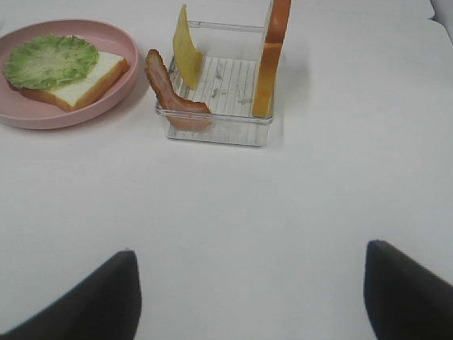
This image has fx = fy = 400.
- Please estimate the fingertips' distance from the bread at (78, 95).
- 16.9 inches
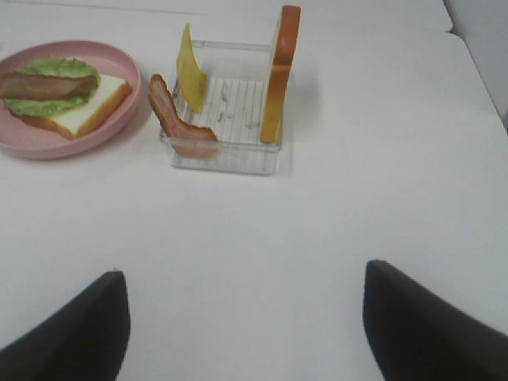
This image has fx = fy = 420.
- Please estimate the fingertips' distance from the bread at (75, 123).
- 16.6 inches
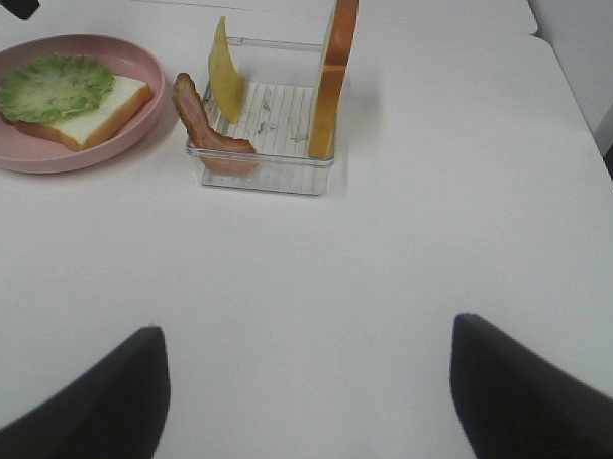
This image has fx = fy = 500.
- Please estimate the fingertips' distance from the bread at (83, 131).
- 16.9 inches
